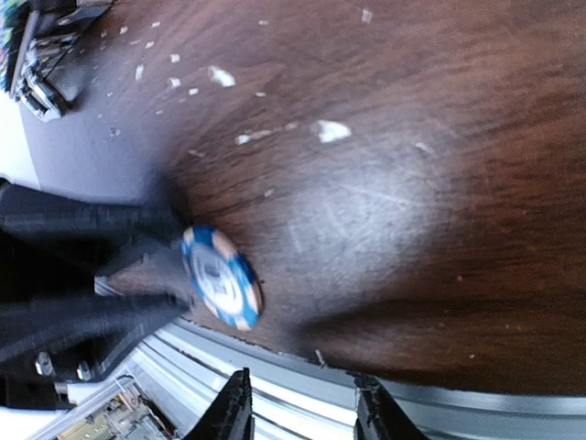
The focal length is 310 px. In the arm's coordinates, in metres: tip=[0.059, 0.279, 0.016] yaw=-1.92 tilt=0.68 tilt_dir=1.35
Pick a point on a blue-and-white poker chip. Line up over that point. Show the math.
Blue-and-white poker chip: at (221, 272)
Where the gripper would land: (314, 372)
Offset right in the image: about -0.037 m
Offset up in the image: about 0.029 m
Image right, in the arm's axes = (cos(yaw), sin(yaw)) = (cos(-1.92), sin(-1.92)) = (-0.342, -0.940)
Image up, in the arm's axes = (-sin(yaw), cos(yaw)) = (0.940, -0.342)
Move = offset right * image right + offset up * image up = -0.037 * (-0.342, -0.940) + 0.029 * (0.940, -0.342) = (0.040, 0.025) m
Target = tip + move = (0.059, 0.279) + (0.040, 0.025) = (0.099, 0.304) m
Distance to move = sqrt(0.040^2 + 0.025^2) = 0.047 m
Lined up before moving (within 0.02 m)? 0.047 >= 0.02, so no
